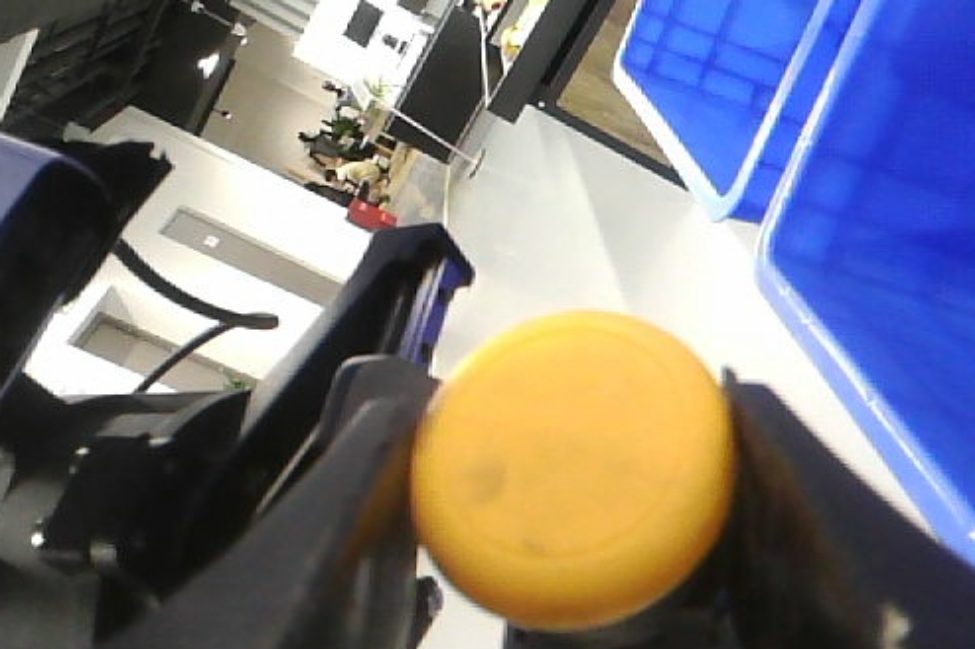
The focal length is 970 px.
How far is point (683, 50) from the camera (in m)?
0.916
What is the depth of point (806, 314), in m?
0.401
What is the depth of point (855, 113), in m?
0.443
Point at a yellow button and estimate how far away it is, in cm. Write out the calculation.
Location: (577, 452)
Endpoints: (459, 587), (692, 354)
Size in pixels = sqrt((692 - 459)^2 + (587 - 354)^2) = 330 px
Real size: about 3.3 cm
Depth = focal length * real size / size in pixels = 970 * 3.3 / 330 = 9.7 cm
